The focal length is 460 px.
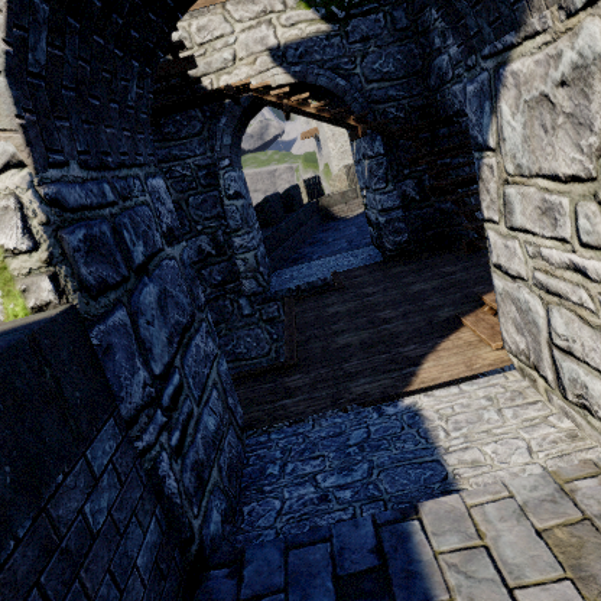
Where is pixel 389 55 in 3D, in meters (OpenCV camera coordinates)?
(1.81, -4.97, 9.32)

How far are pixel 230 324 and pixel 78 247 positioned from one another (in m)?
8.54

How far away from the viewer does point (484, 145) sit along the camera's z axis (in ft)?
12.9

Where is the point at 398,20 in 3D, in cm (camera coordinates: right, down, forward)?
(195, -557, 915)

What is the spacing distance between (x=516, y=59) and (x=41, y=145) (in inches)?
117

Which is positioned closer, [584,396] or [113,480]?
[113,480]

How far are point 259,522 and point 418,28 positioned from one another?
932 cm

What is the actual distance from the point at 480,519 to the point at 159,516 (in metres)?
1.73

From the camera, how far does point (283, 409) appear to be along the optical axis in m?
5.16

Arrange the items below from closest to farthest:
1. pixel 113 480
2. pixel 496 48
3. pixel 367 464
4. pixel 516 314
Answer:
1. pixel 113 480
2. pixel 496 48
3. pixel 367 464
4. pixel 516 314

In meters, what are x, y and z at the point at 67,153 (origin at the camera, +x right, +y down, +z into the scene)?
(-1.21, -0.77, 2.43)

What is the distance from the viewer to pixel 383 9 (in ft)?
29.8

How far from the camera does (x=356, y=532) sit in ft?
8.68

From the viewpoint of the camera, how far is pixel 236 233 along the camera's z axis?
9949mm

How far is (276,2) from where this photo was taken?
9011 millimetres

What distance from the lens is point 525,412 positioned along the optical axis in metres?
3.99

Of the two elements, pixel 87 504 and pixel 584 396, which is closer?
pixel 87 504

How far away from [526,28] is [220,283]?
330 inches

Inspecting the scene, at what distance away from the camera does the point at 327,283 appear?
10.6 m

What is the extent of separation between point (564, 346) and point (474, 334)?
221 centimetres

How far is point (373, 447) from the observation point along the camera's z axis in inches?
162

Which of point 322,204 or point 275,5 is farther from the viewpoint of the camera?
point 322,204

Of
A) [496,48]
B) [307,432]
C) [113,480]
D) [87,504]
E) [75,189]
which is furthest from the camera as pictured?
[307,432]
